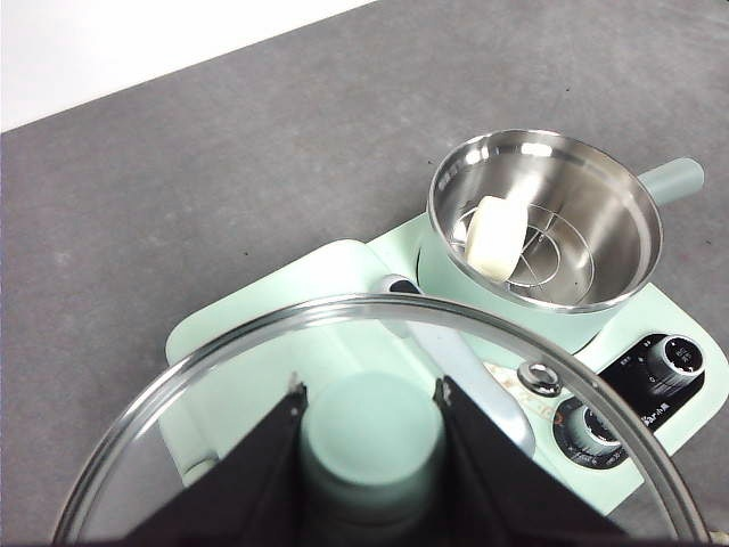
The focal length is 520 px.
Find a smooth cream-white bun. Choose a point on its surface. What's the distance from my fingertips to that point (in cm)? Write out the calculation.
Where the fingertips would meet: at (377, 398), depth: about 12.3 cm
Smooth cream-white bun: at (497, 238), depth: about 36.2 cm
Ahead = object depth - fingertip depth = 36.2 - 12.3 = 23.9 cm
Right of the fingertips: about 8.6 cm
Down from the fingertips: about -5.5 cm
Total distance = sqrt(ahead^2 + right^2 + down^2) = sqrt(23.9^2 + 8.6^2 + (-5.5)^2) = 26.0 cm
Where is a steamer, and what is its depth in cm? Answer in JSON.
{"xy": [594, 194], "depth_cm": 38.5}
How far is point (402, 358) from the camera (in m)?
0.327
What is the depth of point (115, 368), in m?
0.423
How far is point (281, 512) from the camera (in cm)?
8.4
